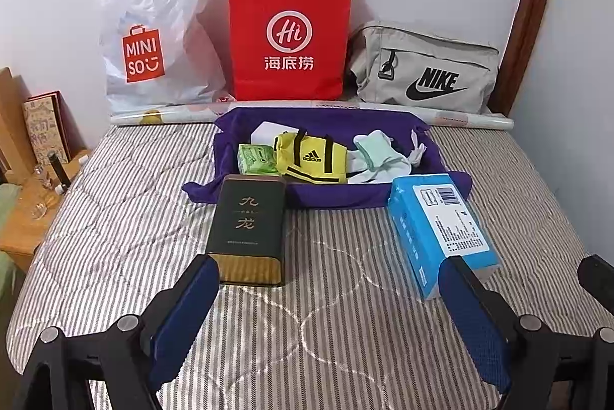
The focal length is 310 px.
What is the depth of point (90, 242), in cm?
33.2
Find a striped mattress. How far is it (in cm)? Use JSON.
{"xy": [334, 319], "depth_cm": 30.9}
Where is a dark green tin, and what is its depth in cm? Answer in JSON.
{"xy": [249, 228], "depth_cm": 31.2}
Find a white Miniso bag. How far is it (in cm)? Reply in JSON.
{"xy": [158, 37], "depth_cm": 44.5}
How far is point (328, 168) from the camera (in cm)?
44.1
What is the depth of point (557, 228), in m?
0.44
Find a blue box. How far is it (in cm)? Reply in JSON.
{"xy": [442, 228], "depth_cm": 34.1}
